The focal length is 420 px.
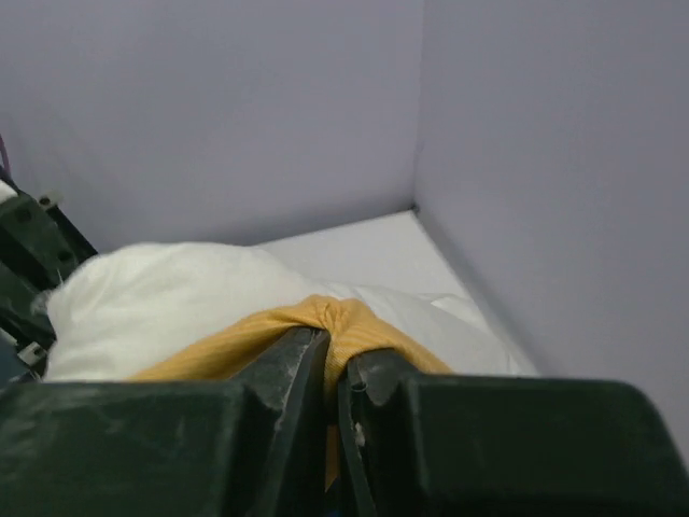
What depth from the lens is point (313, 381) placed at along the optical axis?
0.078m

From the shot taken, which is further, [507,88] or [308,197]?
[308,197]

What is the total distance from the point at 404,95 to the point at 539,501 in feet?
3.095

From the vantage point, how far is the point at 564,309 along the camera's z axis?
633mm

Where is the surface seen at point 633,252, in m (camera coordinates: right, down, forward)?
(0.355, -0.010, 0.496)

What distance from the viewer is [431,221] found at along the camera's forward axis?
1020 millimetres

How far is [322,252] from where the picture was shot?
3.161 ft

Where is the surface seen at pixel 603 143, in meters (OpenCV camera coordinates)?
(0.321, -0.143, 0.500)

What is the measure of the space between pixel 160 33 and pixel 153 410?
800mm

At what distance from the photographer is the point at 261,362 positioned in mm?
87

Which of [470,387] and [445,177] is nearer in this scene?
[470,387]

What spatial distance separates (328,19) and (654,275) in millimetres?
647

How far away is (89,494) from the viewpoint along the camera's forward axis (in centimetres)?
2.7

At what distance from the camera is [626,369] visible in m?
0.548

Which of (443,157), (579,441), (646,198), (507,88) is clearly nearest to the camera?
(579,441)

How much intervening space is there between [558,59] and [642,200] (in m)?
0.211

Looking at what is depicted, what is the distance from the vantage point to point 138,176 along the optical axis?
82.9cm
